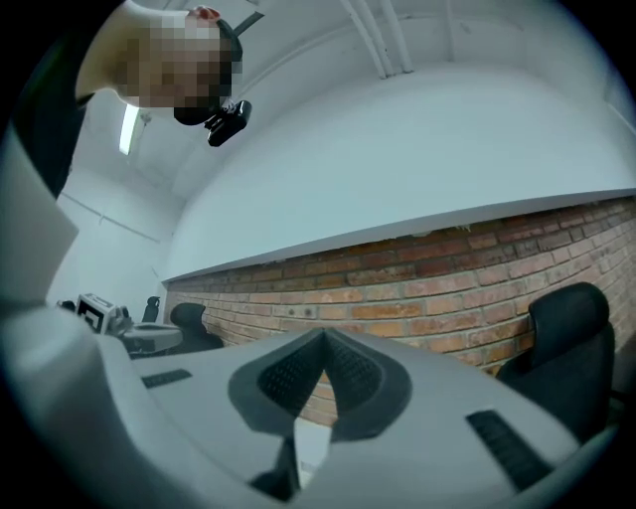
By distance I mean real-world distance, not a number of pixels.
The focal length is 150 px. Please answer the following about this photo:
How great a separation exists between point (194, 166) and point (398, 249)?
10.251 feet

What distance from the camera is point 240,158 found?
51.27 inches

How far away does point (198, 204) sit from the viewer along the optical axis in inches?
64.68

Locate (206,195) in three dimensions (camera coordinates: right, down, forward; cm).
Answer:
(-146.6, -71.5, 153.8)

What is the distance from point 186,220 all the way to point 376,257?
2.667 m

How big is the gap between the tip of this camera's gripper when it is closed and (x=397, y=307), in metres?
0.424

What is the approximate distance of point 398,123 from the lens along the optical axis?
484 mm

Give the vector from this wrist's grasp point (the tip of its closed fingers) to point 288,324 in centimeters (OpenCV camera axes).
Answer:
(-13.7, 25.3, 48.2)

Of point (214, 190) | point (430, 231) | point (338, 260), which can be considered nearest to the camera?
point (430, 231)

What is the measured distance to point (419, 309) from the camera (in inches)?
15.64

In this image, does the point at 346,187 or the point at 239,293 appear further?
the point at 239,293

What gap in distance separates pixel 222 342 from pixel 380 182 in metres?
1.169

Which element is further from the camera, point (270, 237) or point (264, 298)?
point (264, 298)

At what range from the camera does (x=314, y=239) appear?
0.489 m

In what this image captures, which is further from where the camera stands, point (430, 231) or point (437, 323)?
point (430, 231)

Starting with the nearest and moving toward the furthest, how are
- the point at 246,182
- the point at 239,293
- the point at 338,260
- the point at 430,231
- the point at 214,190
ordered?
the point at 430,231 < the point at 338,260 < the point at 239,293 < the point at 246,182 < the point at 214,190

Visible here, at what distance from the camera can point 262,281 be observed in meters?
0.746

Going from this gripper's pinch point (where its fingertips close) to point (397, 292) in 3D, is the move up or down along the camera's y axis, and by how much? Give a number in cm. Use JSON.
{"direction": "down", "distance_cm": 7.8}

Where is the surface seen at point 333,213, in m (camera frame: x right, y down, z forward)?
(0.035, -0.129, 0.487)

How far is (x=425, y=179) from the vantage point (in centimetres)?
36.9

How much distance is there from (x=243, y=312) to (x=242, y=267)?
0.911 ft

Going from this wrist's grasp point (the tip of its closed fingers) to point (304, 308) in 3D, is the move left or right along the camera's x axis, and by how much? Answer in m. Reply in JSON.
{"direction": "left", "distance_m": 0.067}

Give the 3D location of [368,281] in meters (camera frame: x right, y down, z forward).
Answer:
(0.157, 0.103, 0.503)

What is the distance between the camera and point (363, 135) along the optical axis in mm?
556

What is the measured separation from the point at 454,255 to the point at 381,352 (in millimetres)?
511

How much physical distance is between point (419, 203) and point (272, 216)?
0.567 meters

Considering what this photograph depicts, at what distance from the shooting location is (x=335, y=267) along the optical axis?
58.1 cm
